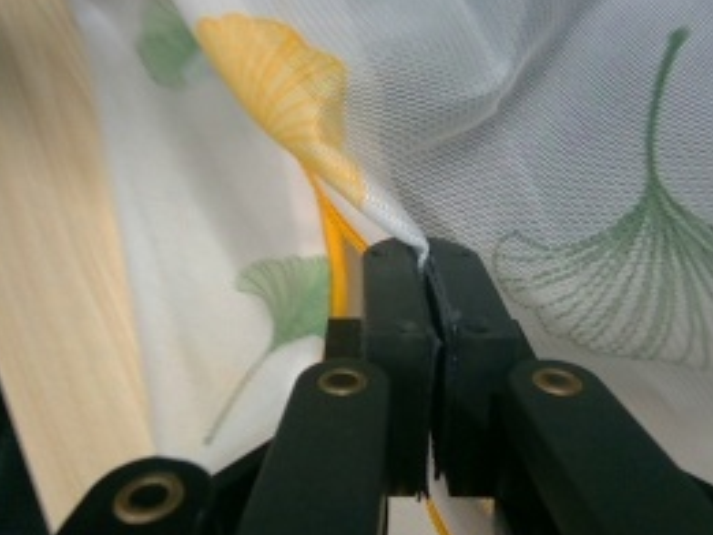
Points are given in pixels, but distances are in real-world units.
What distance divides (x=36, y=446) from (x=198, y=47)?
0.496ft

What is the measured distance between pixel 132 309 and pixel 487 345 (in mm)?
152

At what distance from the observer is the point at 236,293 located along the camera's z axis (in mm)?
196

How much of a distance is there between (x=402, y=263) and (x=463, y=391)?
0.099 ft

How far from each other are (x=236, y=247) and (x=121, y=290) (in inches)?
1.68

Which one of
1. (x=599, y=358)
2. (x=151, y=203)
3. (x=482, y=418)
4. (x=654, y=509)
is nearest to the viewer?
(x=654, y=509)

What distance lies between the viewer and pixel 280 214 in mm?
197

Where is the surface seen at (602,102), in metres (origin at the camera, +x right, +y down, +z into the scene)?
(0.078, -0.052, 0.185)

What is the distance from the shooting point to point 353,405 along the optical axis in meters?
0.069

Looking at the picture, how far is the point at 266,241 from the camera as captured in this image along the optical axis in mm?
197

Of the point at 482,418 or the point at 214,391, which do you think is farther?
the point at 214,391

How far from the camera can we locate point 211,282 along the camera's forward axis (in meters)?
0.199

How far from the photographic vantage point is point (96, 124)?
8.92 inches

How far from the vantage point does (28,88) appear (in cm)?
24.1

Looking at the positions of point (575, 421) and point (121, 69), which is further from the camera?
point (121, 69)

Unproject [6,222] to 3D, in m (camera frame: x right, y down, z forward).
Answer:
(-0.133, -0.017, 0.224)

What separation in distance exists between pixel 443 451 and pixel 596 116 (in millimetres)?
139

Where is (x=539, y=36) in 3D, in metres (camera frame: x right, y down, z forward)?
(0.057, -0.072, 0.183)

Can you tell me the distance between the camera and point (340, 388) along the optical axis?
2.85 inches

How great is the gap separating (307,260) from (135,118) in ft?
0.303

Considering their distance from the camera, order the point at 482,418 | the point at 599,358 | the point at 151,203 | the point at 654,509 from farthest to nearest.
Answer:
the point at 151,203 > the point at 599,358 > the point at 482,418 > the point at 654,509

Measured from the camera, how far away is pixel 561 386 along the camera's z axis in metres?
0.073
